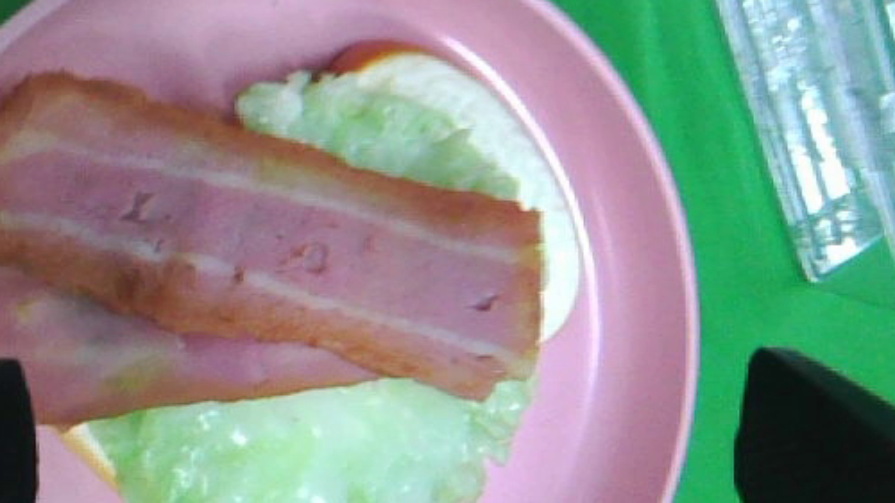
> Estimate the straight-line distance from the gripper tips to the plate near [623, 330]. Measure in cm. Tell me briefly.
The gap between the jaw tips and the plate near [623, 330] is about 14.8 cm.
